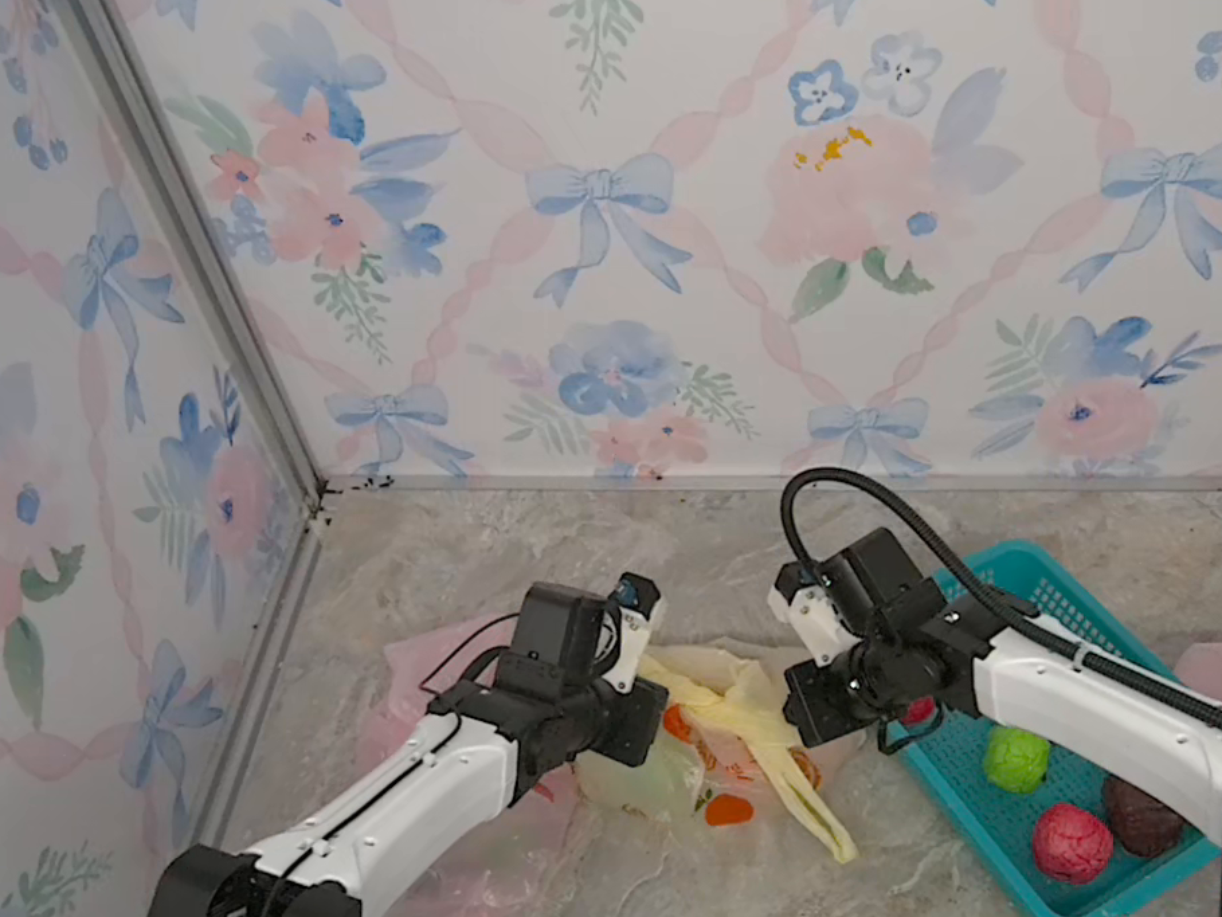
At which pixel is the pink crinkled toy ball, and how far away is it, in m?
(1072, 842), 0.876 m
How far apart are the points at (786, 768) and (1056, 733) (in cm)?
32.9
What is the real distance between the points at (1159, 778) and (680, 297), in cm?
73.4
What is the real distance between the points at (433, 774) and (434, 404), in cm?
71.5
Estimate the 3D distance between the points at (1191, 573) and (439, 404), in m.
0.899
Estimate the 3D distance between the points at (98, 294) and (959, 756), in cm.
89.1
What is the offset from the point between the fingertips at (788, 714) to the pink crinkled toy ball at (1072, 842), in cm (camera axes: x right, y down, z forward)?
24.6, 10.8, -2.5
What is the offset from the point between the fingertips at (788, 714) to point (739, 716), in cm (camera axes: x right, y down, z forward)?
-4.5, 0.0, -1.2
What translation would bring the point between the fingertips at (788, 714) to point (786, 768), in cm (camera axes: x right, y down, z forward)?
-0.3, 4.7, -0.9
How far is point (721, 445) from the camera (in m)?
1.230
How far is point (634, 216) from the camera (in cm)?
100.9
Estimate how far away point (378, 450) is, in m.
1.242
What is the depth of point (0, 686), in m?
0.740
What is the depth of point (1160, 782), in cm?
54.9
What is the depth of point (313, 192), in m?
0.981
